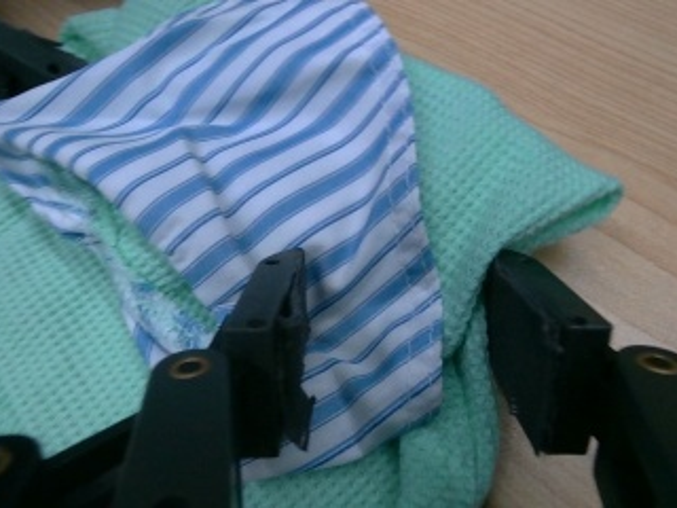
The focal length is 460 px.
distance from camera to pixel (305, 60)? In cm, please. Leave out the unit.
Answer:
10.5
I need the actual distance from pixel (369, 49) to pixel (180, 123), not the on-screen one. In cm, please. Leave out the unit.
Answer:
4.6
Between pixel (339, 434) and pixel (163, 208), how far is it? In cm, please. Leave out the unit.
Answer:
5.7
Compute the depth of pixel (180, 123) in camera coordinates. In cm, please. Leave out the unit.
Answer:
10.7
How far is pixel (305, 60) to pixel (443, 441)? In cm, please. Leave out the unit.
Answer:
8.6
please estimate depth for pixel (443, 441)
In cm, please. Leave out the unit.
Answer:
8.4
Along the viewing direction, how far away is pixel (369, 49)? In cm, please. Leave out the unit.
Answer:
10.4
